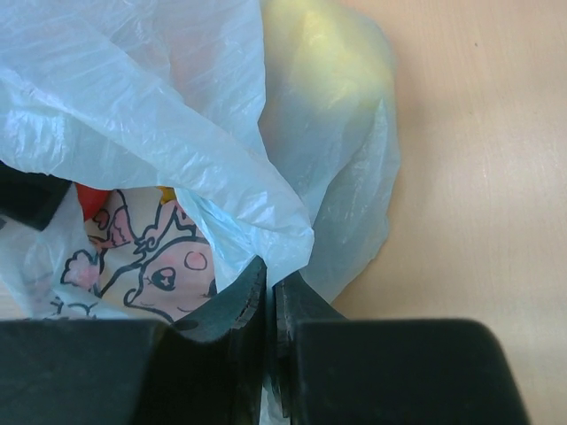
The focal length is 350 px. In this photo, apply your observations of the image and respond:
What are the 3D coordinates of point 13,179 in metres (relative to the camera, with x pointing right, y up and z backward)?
(-0.182, 0.024, -0.232)

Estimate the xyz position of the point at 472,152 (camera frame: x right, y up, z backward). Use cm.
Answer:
(10.6, 3.5, -19.8)

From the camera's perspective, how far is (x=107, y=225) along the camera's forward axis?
12.07 inches

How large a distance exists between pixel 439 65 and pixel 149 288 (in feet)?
0.855

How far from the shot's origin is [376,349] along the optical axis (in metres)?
0.032

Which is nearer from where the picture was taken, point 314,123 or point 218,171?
point 218,171

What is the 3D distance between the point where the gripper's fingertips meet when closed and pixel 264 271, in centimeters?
3.0

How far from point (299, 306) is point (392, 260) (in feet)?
0.449

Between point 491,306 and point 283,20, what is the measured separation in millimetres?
187

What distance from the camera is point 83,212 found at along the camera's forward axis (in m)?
0.289

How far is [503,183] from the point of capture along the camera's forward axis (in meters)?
0.189

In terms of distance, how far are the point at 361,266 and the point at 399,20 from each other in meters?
0.160

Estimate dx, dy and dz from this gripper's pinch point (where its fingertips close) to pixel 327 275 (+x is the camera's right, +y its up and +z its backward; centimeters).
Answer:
(2.7, -1.3, -3.6)

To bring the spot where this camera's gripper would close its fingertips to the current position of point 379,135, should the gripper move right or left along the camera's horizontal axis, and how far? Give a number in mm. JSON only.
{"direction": "right", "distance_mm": 54}

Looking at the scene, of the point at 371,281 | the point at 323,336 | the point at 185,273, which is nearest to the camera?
the point at 323,336

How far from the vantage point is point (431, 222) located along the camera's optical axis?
0.203 m

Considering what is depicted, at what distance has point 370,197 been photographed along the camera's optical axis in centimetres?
18.2

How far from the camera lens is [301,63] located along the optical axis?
7.15 inches

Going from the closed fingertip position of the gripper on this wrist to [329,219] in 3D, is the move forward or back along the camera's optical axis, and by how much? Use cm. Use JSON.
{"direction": "forward", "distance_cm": 3.0}

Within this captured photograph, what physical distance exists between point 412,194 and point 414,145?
3.0 cm

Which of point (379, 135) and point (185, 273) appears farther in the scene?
point (185, 273)

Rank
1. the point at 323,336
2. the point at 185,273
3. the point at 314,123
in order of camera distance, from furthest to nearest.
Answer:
the point at 185,273 > the point at 314,123 > the point at 323,336

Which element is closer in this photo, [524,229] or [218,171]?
[218,171]

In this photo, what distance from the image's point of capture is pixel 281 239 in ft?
0.386

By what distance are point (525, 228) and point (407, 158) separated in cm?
7.4

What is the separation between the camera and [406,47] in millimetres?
220

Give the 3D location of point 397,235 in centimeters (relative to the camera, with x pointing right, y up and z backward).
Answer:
(6.7, -1.2, -21.0)
